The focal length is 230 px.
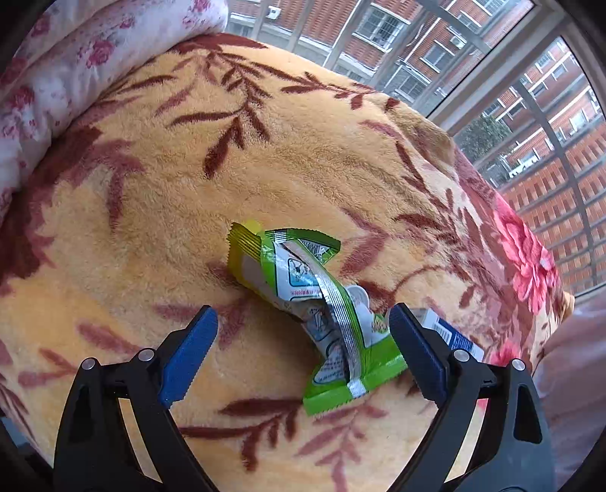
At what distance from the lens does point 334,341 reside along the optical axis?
0.121 metres

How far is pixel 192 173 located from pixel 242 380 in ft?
0.545

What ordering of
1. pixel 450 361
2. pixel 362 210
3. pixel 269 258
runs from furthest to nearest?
pixel 362 210 → pixel 269 258 → pixel 450 361

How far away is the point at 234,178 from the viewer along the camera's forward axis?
188mm

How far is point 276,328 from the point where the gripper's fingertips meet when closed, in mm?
46

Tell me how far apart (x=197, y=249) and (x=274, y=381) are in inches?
4.45

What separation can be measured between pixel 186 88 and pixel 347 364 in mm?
304

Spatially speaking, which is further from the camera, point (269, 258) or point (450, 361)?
point (269, 258)

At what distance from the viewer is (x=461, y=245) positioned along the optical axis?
0.907ft

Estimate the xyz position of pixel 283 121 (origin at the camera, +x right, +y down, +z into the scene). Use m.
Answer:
(-0.024, -0.139, 0.233)

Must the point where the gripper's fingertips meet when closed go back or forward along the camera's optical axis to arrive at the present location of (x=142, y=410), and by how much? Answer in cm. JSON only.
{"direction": "back", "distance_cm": 8.9}

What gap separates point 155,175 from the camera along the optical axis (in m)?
0.155

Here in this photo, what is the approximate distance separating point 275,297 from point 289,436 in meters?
0.124

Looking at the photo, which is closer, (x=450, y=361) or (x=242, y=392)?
(x=450, y=361)

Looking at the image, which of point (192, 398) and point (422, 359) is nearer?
point (422, 359)

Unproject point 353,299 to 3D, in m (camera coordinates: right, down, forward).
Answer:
(0.027, 0.030, 0.124)

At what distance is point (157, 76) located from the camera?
0.605 ft

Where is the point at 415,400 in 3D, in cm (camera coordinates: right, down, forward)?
(11.7, 16.5, 18.7)

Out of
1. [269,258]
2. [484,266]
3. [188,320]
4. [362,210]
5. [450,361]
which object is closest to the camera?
[450,361]

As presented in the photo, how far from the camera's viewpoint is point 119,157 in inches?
5.86

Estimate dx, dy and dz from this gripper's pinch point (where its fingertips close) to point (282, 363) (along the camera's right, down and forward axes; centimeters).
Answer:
(-1.6, 5.3, 2.8)

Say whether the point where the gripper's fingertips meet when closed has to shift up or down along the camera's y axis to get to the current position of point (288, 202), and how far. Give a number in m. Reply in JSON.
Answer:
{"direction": "up", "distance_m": 0.072}

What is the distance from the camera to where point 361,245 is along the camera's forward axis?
8.40 inches

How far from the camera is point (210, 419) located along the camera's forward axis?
0.417 ft

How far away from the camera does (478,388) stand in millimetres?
48

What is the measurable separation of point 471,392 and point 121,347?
204 millimetres

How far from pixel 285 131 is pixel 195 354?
0.226m
